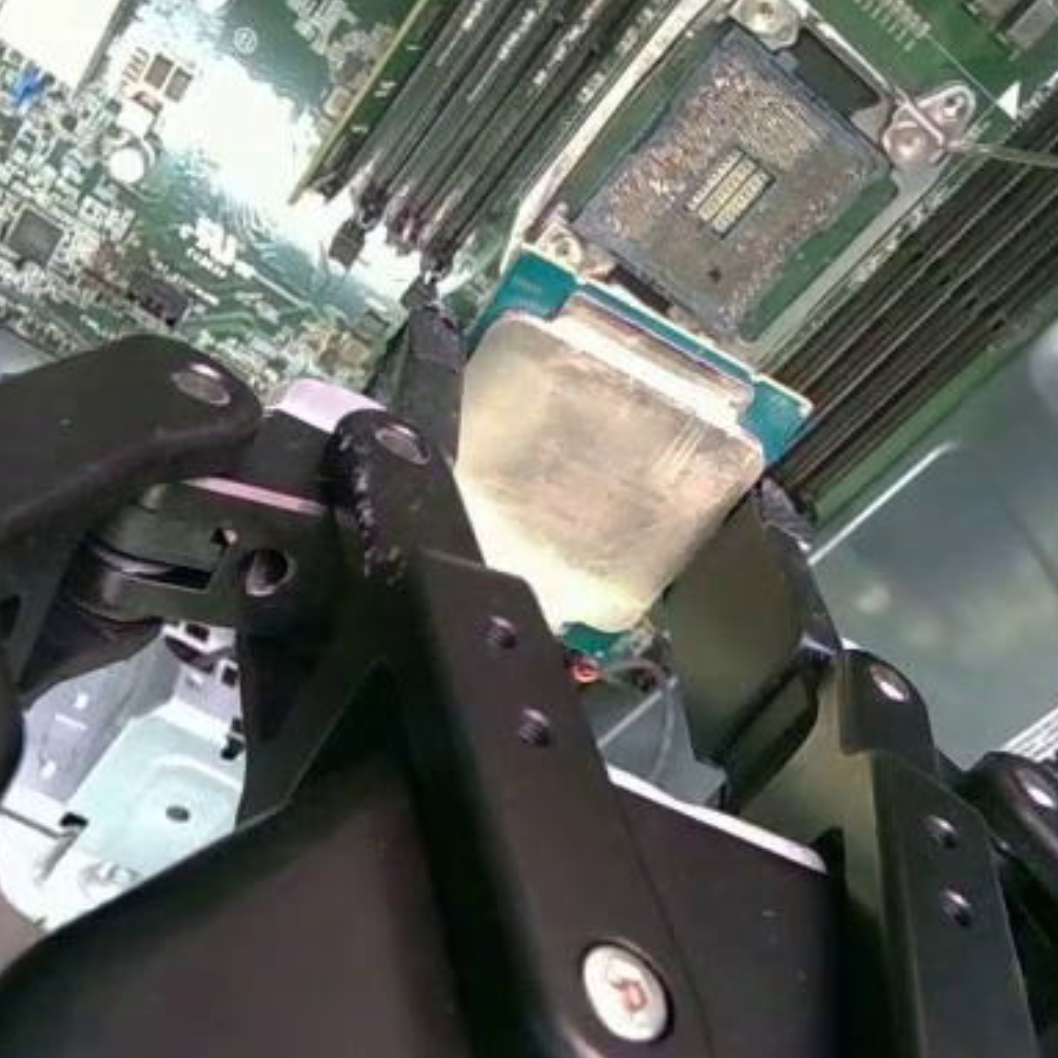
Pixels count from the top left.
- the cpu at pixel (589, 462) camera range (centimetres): 14.6
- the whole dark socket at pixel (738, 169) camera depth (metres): 0.260
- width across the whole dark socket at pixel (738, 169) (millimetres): 57
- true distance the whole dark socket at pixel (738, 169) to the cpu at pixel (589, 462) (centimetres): 14.3
